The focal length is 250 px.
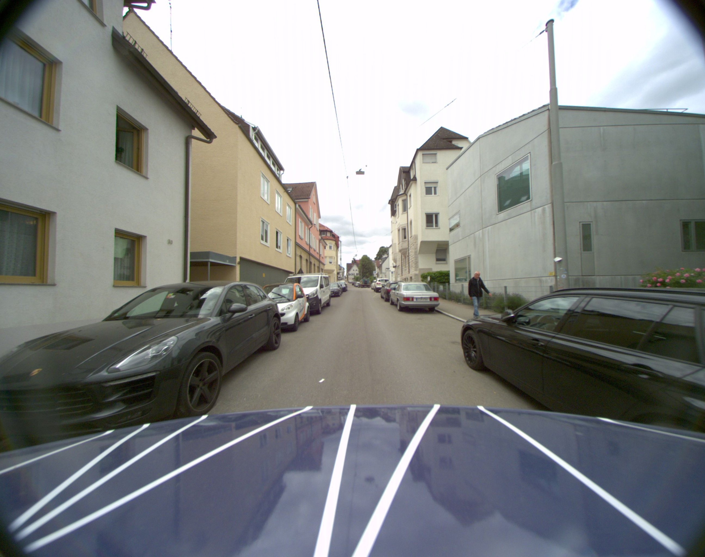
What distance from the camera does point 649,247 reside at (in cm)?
955

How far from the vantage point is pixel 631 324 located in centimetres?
194

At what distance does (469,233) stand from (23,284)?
1747 cm

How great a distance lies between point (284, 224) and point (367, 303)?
28.8 feet

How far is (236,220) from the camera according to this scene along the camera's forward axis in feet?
38.4

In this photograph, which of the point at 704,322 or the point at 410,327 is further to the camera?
the point at 410,327

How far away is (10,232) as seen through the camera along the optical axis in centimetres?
423

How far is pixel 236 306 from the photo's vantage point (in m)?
4.49

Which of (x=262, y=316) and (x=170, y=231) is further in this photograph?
(x=170, y=231)

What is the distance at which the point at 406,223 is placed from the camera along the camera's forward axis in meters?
29.1

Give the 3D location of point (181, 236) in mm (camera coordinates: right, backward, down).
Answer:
(-5469, -7843, -1413)

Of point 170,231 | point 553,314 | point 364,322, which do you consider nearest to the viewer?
point 553,314

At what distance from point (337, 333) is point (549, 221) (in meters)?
9.47

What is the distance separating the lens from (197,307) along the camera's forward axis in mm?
5453

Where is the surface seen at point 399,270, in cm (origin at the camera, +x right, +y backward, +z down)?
(658, -3529, -155)

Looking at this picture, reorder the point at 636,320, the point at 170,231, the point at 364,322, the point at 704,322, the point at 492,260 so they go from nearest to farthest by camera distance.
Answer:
the point at 704,322
the point at 636,320
the point at 170,231
the point at 364,322
the point at 492,260

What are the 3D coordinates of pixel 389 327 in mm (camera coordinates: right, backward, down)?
(1218, -8577, 1589)

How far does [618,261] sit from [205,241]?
57.2 feet

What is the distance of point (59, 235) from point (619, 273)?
54.2 ft

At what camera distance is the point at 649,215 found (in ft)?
31.4

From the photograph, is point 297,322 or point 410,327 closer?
point 297,322

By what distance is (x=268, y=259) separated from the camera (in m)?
15.7

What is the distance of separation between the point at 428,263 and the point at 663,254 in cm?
1656
